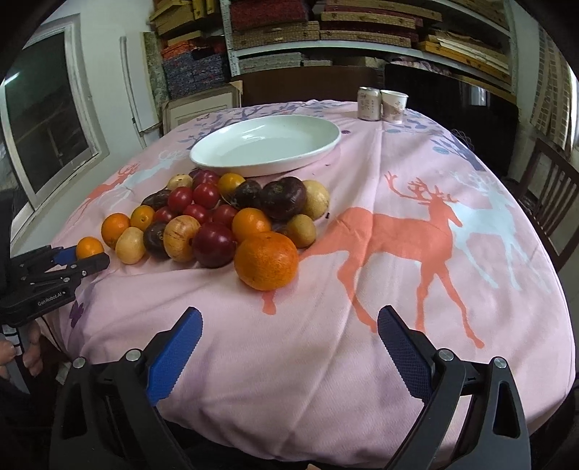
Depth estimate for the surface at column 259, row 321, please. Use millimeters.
144mm.
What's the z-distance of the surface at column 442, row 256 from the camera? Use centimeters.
17.1cm.
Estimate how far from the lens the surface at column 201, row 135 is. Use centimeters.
51.9cm.
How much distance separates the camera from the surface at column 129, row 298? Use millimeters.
153mm.
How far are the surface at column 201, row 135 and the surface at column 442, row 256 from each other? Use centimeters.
60.4cm.
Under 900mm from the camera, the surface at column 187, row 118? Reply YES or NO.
NO.
